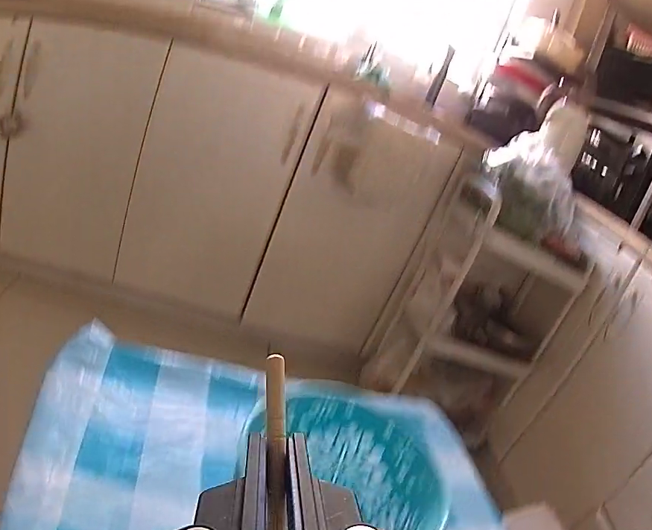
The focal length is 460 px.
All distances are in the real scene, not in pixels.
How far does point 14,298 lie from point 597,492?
5.028 ft

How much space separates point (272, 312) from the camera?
4.104 feet

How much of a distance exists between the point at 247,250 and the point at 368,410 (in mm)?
900

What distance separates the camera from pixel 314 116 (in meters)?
1.033

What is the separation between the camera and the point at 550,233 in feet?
3.118

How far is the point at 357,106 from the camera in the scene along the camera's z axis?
990mm

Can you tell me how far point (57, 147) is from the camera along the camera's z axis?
3.190 ft

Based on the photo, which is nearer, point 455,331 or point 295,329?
point 455,331

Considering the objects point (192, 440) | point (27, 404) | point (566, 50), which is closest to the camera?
point (192, 440)

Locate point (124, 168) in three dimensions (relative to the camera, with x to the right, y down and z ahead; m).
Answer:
(-0.481, -0.249, 1.027)

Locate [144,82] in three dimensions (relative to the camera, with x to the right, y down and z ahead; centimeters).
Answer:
(-40.0, -43.6, 94.6)

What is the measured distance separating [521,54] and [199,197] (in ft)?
3.703

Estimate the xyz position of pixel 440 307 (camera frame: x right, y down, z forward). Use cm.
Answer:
(26.4, 9.2, 103.1)

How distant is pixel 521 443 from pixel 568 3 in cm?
161.0

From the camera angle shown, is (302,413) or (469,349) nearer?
(302,413)

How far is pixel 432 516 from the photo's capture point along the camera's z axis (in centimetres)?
23.3

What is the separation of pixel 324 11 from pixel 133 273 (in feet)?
3.575

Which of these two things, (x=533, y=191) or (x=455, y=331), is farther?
(x=455, y=331)

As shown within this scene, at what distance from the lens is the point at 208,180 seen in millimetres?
1070

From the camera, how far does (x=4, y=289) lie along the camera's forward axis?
104.9 cm

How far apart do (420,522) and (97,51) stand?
109.1 cm

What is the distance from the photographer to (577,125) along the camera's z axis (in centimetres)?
114.9

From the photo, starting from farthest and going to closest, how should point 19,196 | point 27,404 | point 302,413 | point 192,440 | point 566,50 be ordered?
point 566,50 → point 19,196 → point 27,404 → point 192,440 → point 302,413
